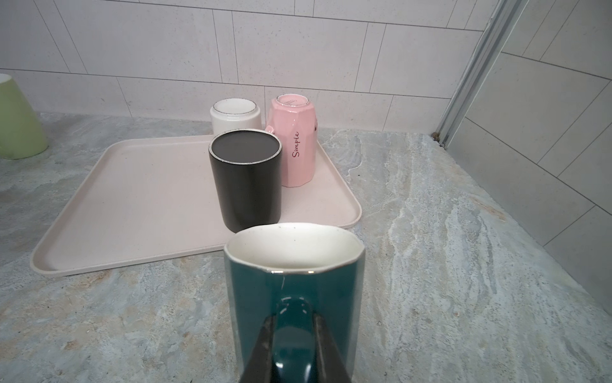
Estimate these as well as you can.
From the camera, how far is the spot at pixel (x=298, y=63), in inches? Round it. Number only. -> 19
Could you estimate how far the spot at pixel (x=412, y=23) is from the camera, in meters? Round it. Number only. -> 0.45
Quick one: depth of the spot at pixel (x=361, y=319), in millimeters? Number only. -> 217
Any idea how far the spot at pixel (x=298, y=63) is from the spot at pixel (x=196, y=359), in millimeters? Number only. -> 518
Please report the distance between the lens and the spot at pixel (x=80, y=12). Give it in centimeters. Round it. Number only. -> 41
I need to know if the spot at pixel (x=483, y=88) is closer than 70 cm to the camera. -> Yes
